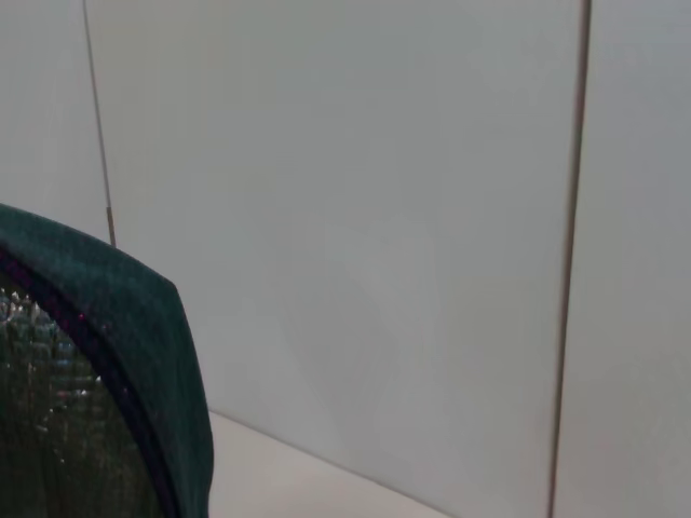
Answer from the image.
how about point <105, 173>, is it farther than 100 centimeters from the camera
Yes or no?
no
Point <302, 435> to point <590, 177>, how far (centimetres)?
28.3
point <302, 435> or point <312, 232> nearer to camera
point <312, 232>
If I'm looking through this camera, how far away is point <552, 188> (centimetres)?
28.5
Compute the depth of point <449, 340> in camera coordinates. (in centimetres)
34.5
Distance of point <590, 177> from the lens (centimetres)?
27.5
